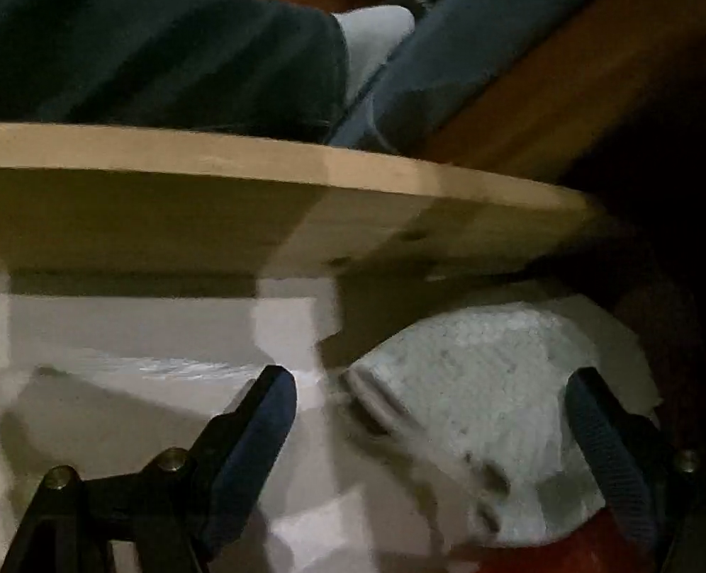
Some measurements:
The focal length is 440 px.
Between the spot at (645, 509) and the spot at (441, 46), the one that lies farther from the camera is the spot at (441, 46).
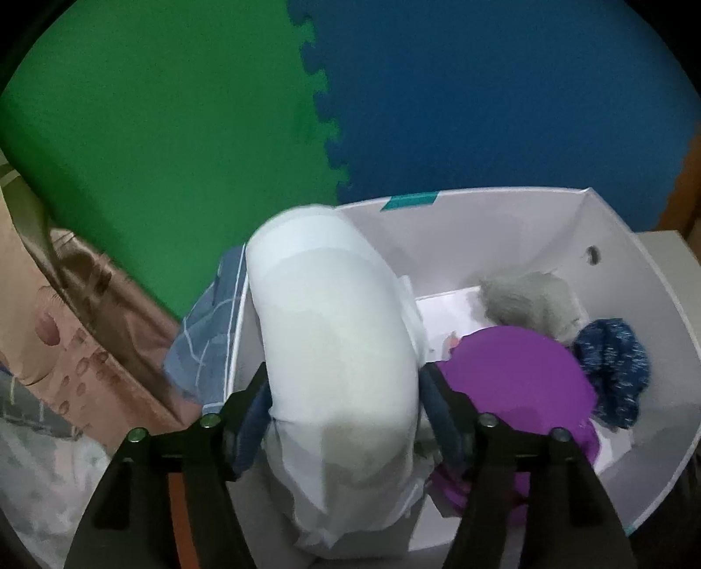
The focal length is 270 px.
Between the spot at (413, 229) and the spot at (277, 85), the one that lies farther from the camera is the spot at (277, 85).
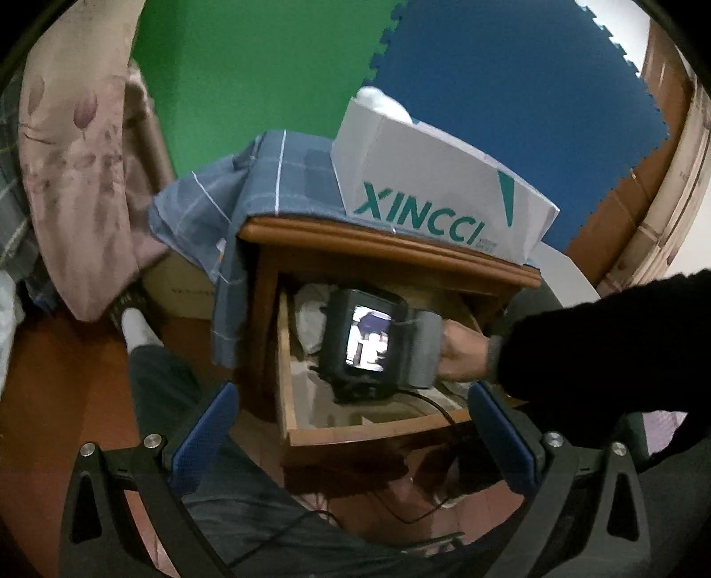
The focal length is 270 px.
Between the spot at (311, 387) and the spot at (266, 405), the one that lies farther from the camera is the spot at (266, 405).
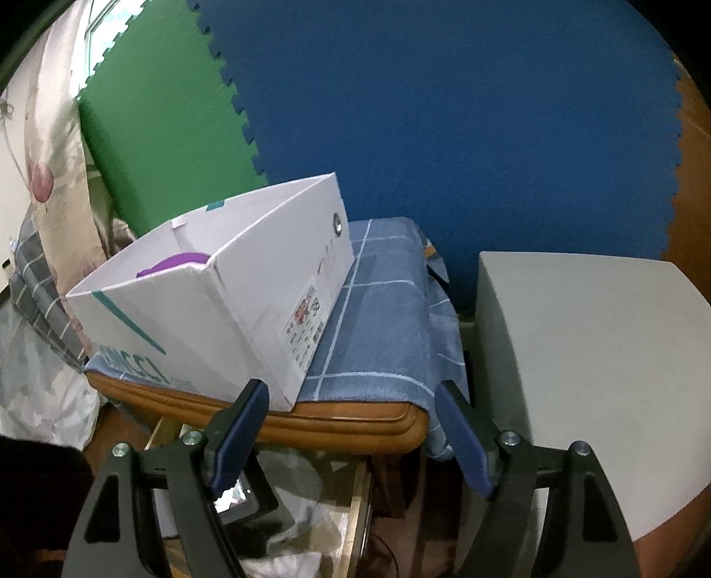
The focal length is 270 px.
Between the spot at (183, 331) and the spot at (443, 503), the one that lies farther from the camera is the spot at (443, 503).
